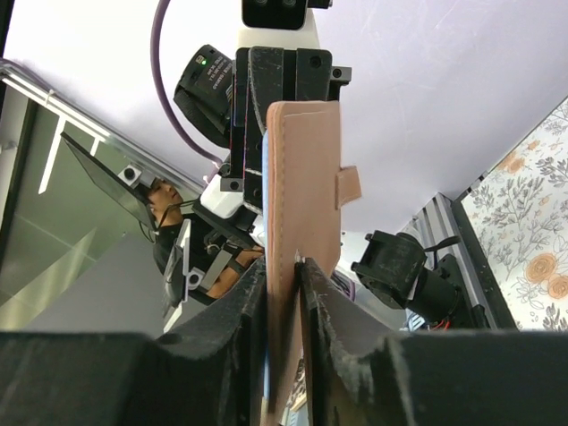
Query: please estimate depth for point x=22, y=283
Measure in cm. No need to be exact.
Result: 357 centimetres
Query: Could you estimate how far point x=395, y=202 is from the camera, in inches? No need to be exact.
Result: 32 inches
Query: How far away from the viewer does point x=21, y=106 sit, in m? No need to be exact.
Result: 2.52 metres
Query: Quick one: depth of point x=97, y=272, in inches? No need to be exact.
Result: 92 inches
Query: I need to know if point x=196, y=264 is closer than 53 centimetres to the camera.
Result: no
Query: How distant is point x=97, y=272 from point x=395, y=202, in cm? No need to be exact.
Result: 207 centimetres
